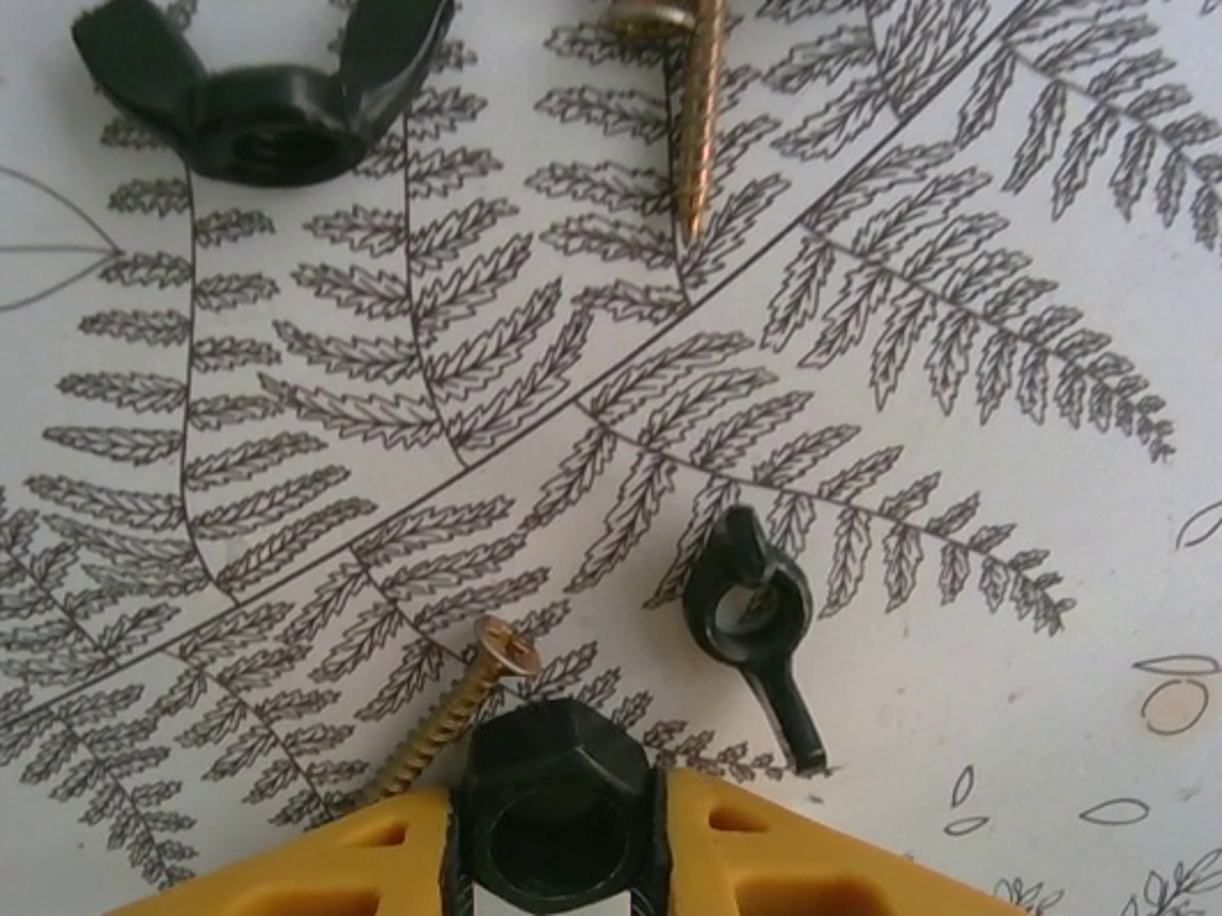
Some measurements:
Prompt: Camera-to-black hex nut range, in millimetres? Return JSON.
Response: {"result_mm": 88}

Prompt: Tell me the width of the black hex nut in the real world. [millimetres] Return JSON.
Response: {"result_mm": 18}

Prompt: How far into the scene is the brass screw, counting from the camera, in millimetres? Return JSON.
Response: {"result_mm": 89}

